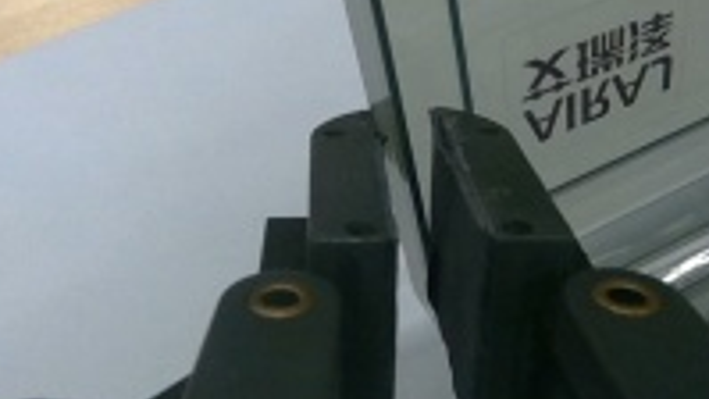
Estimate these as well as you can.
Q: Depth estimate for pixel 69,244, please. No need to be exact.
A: About 176 mm.
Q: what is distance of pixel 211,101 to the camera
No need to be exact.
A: About 194 mm.
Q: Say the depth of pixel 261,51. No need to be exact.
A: About 202 mm.
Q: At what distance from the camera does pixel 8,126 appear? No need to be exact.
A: About 195 mm.
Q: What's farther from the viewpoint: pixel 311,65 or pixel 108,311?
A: Pixel 311,65.
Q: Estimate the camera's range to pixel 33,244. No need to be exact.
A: About 177 mm.
